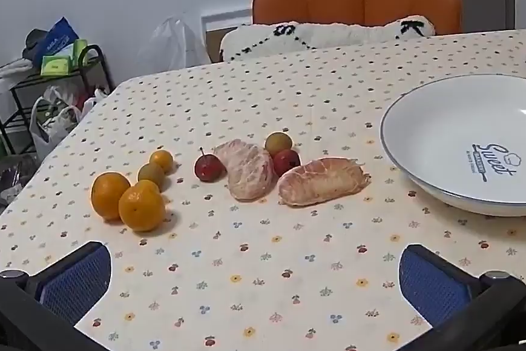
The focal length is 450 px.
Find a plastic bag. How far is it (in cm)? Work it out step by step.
Position in the image: (174, 45)
Edges: (142, 49), (200, 38)
Size in pixels = √((200 - 142)² + (49 - 38)²) = 59 px
Actual size ≈ 24.5 cm
Depth = focal length × actual size / size in pixels = 450 × 24.5 / 59 = 186.9 cm
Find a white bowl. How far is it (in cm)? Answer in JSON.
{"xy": [493, 144], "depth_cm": 36.9}
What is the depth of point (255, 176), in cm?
38.6
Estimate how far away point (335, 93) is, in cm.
53.6
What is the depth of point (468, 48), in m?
0.577
